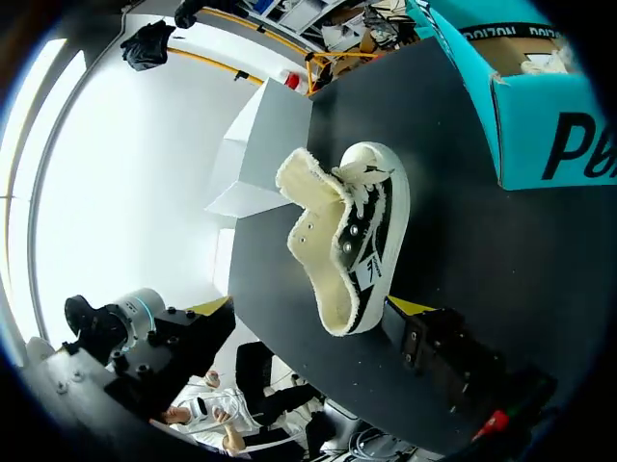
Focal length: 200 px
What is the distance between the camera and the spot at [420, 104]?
23 centimetres.
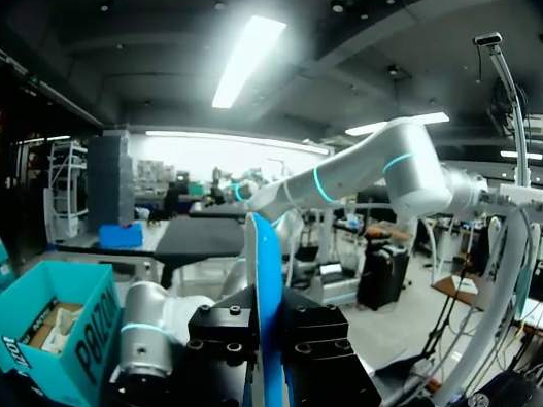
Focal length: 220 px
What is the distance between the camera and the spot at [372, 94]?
300 centimetres.
